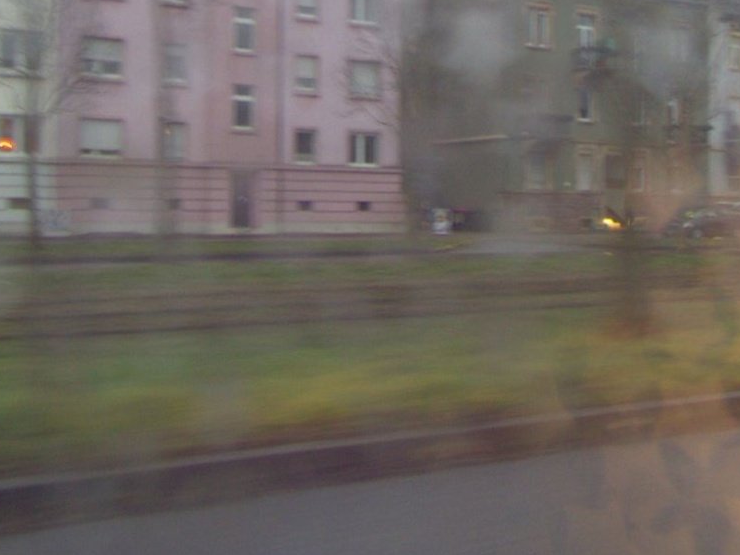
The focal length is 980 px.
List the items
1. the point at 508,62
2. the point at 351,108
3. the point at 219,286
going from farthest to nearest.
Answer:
1. the point at 508,62
2. the point at 351,108
3. the point at 219,286

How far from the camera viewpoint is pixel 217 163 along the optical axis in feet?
130

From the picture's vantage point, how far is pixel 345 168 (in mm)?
43264

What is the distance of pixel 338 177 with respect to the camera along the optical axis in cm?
4308

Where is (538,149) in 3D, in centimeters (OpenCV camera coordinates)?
(841, -616, 4928)

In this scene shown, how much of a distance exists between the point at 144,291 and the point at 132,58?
26905 millimetres

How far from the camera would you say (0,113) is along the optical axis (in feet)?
116

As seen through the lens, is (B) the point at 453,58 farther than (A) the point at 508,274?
Yes

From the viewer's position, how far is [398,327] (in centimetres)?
944

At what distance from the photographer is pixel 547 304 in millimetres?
11904

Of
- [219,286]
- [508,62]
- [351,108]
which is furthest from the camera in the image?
[508,62]

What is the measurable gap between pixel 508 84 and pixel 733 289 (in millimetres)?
35049

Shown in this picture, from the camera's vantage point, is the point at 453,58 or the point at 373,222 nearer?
the point at 373,222

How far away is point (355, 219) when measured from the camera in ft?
144

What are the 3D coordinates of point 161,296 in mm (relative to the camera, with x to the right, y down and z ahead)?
(-2647, 233, 12462)

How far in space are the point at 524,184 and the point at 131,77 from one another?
20309 millimetres

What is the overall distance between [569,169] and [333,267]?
35.0 m

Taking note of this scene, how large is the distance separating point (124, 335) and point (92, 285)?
5606 mm

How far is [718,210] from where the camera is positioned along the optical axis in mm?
26383

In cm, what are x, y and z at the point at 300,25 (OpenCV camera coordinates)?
(-300, -1046, 4167)

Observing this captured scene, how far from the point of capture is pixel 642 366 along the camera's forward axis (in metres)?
7.17

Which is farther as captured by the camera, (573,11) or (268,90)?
(573,11)

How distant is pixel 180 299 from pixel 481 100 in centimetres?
3840
